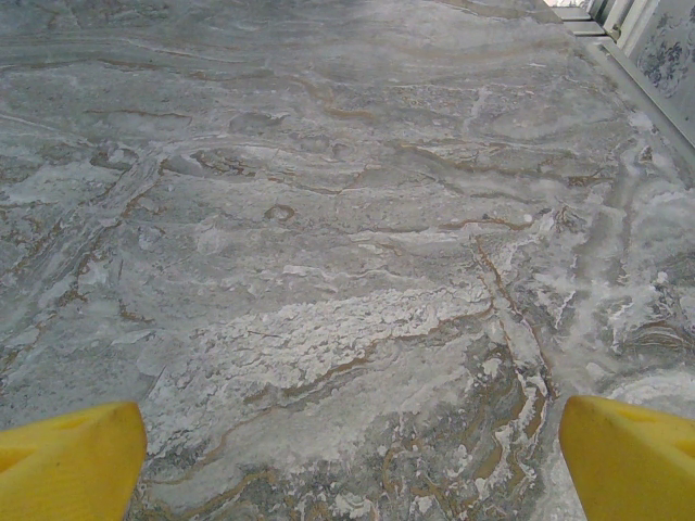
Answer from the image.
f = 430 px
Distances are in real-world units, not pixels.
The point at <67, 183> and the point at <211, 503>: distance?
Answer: 18.0 cm
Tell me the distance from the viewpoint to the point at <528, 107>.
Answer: 27.1 cm
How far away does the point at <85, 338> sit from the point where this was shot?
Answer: 16.9 cm
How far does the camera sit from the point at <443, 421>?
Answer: 15.1 cm
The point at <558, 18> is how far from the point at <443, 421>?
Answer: 35.7 cm
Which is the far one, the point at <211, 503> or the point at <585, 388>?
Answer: the point at <585, 388>
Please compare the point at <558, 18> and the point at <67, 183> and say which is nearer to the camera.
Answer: the point at <67, 183>
